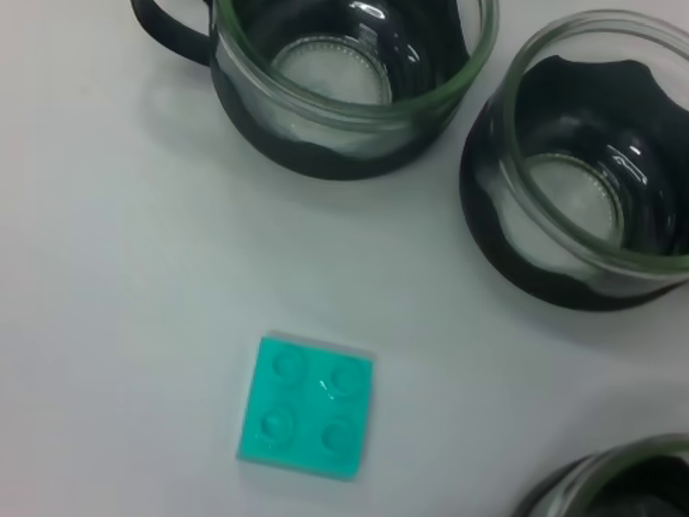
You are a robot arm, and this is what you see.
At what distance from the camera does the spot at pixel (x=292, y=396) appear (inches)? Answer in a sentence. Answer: The range from the camera to the spot at pixel (x=292, y=396) is 9 inches.
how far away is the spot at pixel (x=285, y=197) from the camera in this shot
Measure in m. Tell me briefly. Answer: The spot at pixel (x=285, y=197) sits 0.26 metres from the camera.
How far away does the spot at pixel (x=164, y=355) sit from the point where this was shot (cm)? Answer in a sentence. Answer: Along the camera's viewing axis, the spot at pixel (x=164, y=355) is 23 centimetres out.
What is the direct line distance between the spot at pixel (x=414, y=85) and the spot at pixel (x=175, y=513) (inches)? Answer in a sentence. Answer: The straight-line distance between the spot at pixel (x=414, y=85) and the spot at pixel (x=175, y=513) is 6 inches.
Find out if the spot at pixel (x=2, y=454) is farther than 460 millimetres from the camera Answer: No
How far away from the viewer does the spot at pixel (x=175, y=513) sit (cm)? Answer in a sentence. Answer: The distance between the lens and the spot at pixel (x=175, y=513) is 22 centimetres.
